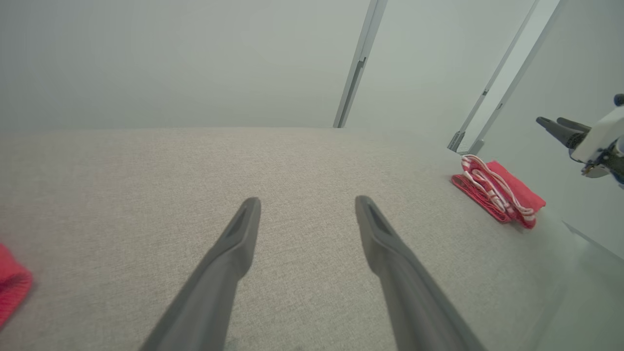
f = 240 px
(1) Is the camera more than 21 centimetres away from the spot at (91, 96)?
Solution: Yes.
(2) Please tell me the depth of the spot at (300, 276) as seen from the camera. Report lengths in centimeters.
Solution: 20.6 centimetres.
(3) checking depth order, the spot at (379, 245) or the spot at (50, 272) nearer the camera?
Solution: The spot at (379, 245).
(4) Along the viewing direction, how far away is the spot at (324, 60)? Report lengths in centimeters.
Solution: 76.7 centimetres.
(5) Can you tell how far the spot at (335, 250) is from the camera? Report lengths in centimeters.
Solution: 23.8 centimetres.
(6) What's the range from the camera to the spot at (312, 224)? Report lengths in centimeters.
Solution: 25.7 centimetres.
